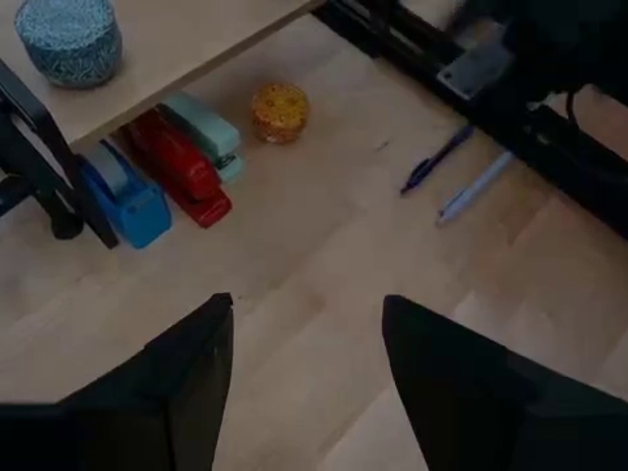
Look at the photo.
(1) How distant is the teal stapler @ (206, 128) from the yellow tin @ (280, 111)? Reply in plain English.
Solution: Straight line: 0.09 metres.
(2) Given the red stapler @ (178, 170) and the yellow tin, return the one closer to the camera. Reply in plain English.
Solution: Looks like the red stapler.
(3) Give me the direct distance from the red stapler @ (178, 170) to the blue dispenser @ (128, 196). Reply in plain English.
Solution: Approximately 0.05 metres.
(4) Looking at the yellow tin, how wide is it? Reply in plain English.
Solution: Just about 0.06 metres.
